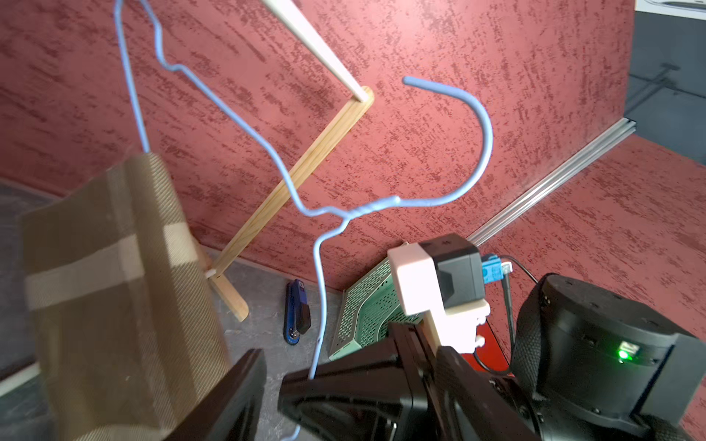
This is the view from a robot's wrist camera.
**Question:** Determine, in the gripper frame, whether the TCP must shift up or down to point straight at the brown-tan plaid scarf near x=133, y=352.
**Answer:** Down

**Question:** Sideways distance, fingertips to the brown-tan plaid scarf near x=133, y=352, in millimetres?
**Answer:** Left: 152 millimetres

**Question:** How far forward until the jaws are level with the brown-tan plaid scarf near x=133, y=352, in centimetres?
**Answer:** 5.3 centimetres

